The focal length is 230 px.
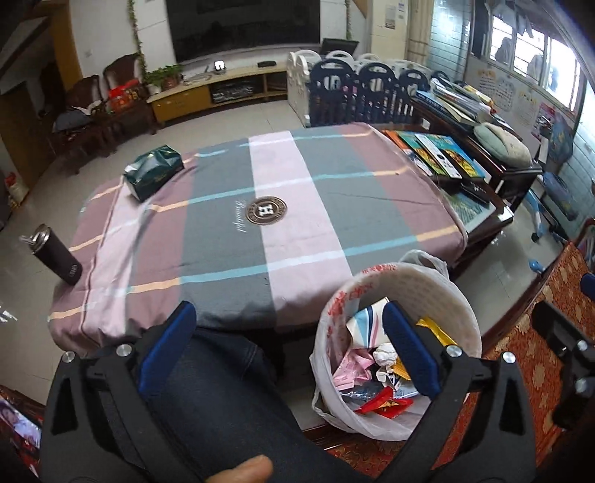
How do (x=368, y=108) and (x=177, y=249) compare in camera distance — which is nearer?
(x=177, y=249)

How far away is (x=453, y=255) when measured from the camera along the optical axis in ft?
1.290

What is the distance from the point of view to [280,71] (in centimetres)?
188.5

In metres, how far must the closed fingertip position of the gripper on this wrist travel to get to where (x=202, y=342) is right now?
0.210

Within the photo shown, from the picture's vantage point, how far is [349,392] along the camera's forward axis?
0.322 metres

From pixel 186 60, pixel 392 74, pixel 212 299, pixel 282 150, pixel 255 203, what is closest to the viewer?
pixel 212 299

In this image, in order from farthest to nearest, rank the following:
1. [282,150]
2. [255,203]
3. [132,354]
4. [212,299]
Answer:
[282,150], [255,203], [212,299], [132,354]

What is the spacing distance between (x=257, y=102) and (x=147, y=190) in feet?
7.134

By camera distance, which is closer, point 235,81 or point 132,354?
point 132,354

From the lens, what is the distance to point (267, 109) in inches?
79.72

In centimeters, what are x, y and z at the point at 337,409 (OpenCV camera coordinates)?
(6.3, 21.5, 22.3)

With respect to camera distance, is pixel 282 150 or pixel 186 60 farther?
pixel 186 60

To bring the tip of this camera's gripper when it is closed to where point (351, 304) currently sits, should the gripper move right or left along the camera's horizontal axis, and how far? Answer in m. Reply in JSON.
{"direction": "right", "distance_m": 0.104}

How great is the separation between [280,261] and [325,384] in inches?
8.25

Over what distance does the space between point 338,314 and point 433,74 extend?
10.506 ft

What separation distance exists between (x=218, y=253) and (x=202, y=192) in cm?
18.9

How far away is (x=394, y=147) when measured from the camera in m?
0.579

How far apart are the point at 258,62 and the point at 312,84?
1.293 m

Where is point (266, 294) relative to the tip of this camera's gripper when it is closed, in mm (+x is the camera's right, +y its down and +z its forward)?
(-32, 51, 213)

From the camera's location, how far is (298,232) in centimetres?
41.6

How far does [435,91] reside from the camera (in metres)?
0.623

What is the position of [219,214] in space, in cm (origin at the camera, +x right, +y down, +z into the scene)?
(-14.2, -5.0, 45.6)

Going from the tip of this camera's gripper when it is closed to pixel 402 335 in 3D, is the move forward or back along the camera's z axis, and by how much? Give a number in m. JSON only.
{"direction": "back", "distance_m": 0.040}

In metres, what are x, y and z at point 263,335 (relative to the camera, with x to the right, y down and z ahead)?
(-0.042, 0.166, 0.367)

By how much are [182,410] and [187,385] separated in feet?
0.108

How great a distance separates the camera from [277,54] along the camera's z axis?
2.032 metres

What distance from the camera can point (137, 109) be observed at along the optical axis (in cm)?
168.6
